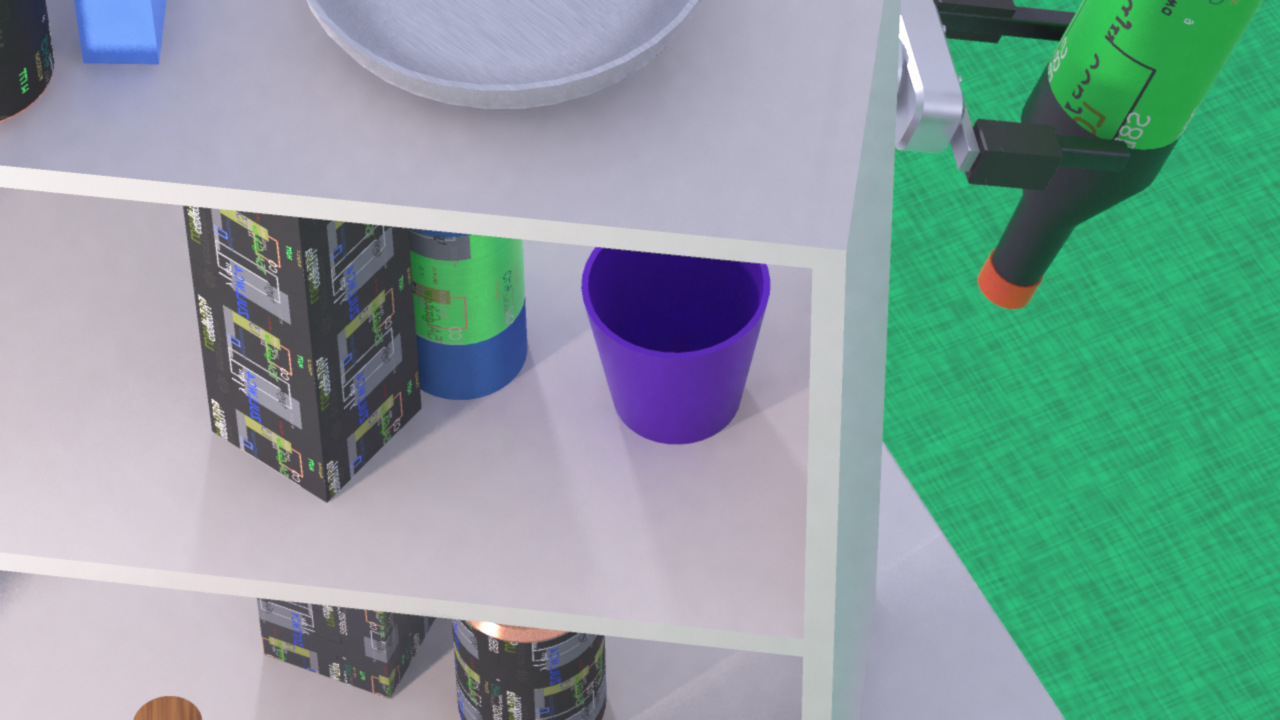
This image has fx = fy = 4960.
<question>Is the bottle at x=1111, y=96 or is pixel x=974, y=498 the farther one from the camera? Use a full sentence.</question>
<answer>Of the bottle at x=1111, y=96 and pixel x=974, y=498, the more remote from the camera is pixel x=974, y=498.</answer>
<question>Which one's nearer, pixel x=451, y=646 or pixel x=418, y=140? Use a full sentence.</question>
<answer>From the camera's viewpoint, the closer of pixel x=451, y=646 and pixel x=418, y=140 is pixel x=418, y=140.</answer>
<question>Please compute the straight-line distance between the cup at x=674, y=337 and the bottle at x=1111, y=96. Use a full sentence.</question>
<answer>The distance from the cup at x=674, y=337 to the bottle at x=1111, y=96 is 0.30 meters.</answer>
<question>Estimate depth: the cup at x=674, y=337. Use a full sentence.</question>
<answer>The distance between the lens and the cup at x=674, y=337 is 2.27 meters.</answer>
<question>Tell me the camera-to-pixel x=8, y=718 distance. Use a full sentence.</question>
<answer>Pixel x=8, y=718 sits 2.47 meters from the camera.</answer>
